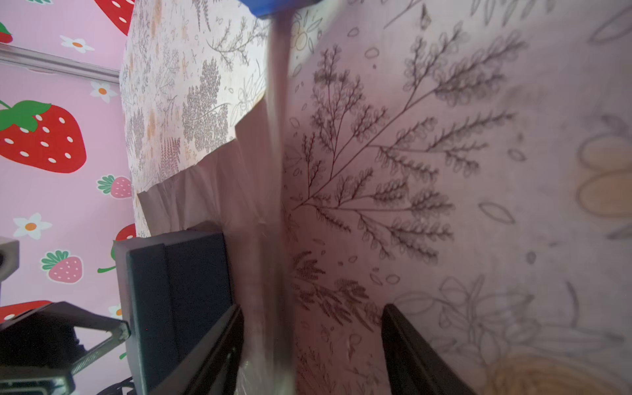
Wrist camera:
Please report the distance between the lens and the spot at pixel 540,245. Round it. Maybe 0.07 m.
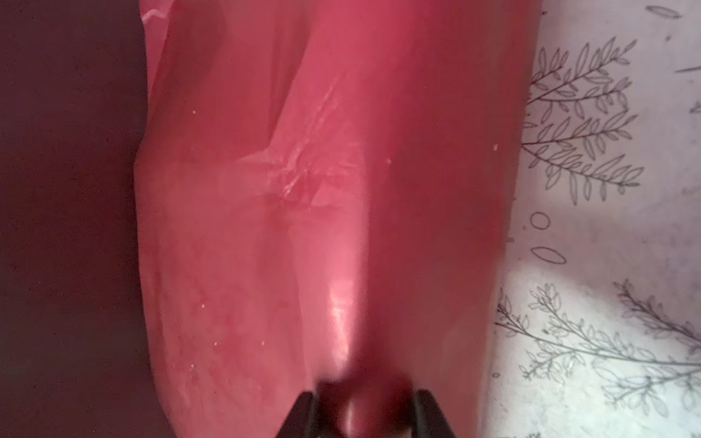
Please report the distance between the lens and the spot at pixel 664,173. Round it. Maybe 0.10 m.
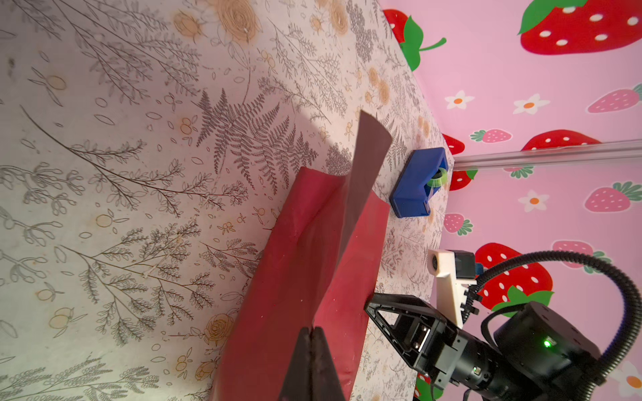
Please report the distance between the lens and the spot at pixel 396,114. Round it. Maybe 0.47 m.
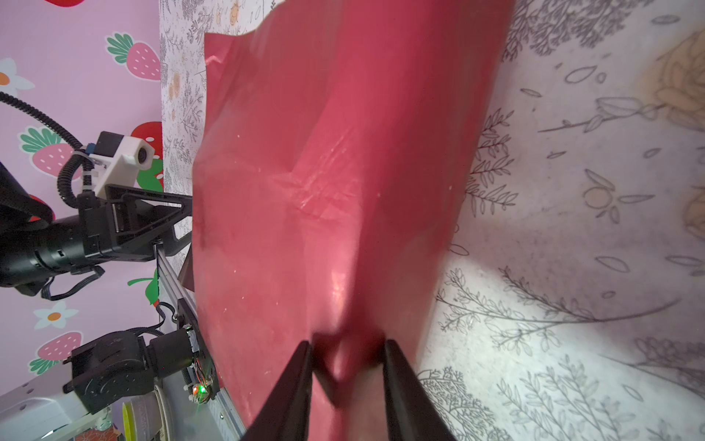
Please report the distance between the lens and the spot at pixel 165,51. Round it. Maybe 0.47 m.
